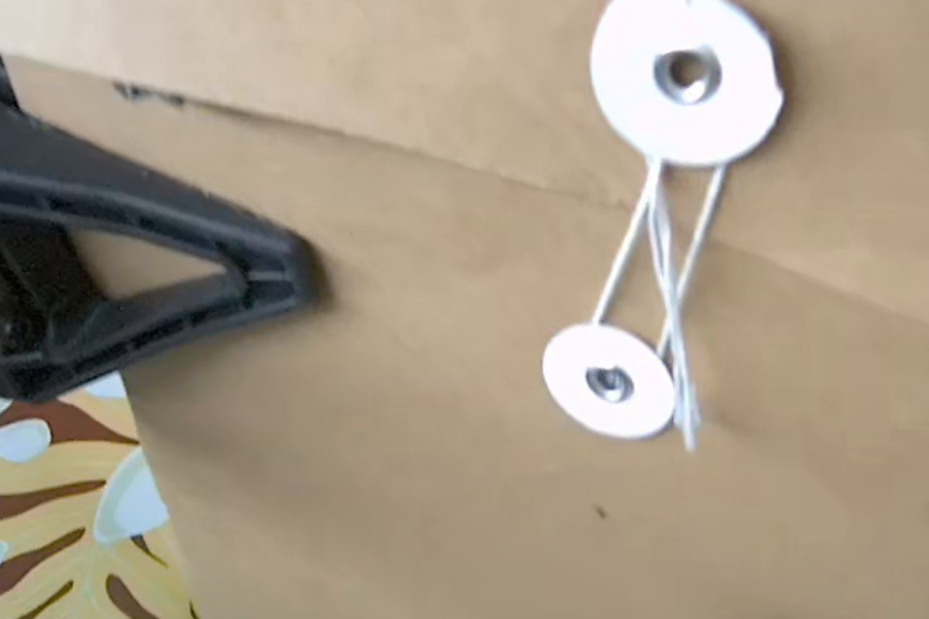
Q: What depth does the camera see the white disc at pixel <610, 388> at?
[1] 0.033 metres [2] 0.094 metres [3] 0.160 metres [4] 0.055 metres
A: 3
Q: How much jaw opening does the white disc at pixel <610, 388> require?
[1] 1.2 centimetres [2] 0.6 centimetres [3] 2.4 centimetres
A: 3
